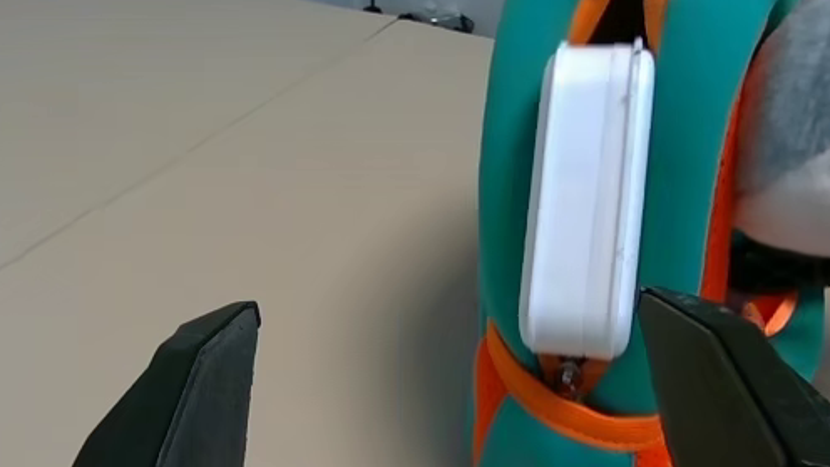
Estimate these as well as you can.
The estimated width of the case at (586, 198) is thirty millimetres.
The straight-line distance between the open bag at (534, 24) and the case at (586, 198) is sixty-five millimetres.
